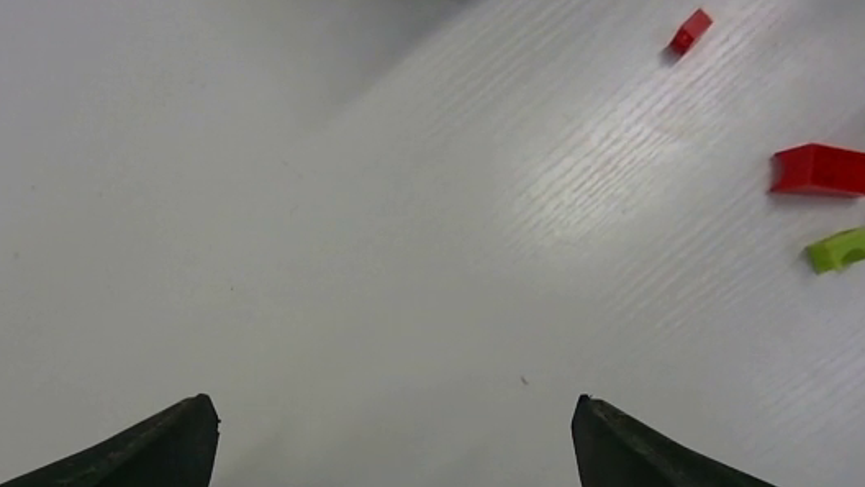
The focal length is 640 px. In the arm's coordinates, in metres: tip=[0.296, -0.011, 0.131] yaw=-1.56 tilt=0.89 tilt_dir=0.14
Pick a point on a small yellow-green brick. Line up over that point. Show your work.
Small yellow-green brick: pixel (849, 246)
Spot straight below the gripper: (450, 382)
Gap right in the picture ≈ 0.154 m
Gap up in the picture ≈ 0.052 m
Picture right, in the arm's axes = (cos(yaw), sin(yaw)) = (cos(-1.56), sin(-1.56)) = (0.011, -1.000)
Picture up, in the arm's axes = (-sin(yaw), cos(yaw)) = (1.000, 0.011)
Move = gap right × picture right + gap up × picture up = 0.154 × (0.011, -1.000) + 0.052 × (1.000, 0.011) = (0.054, -0.153) m
Target = tip + move = (0.296, -0.011) + (0.054, -0.153) = (0.350, -0.164) m
Distance to move = √(0.054² + (-0.153)²) = 0.162 m
Lined up to begin with (within 0.02 m)? 0.162 ≥ 0.02, so no
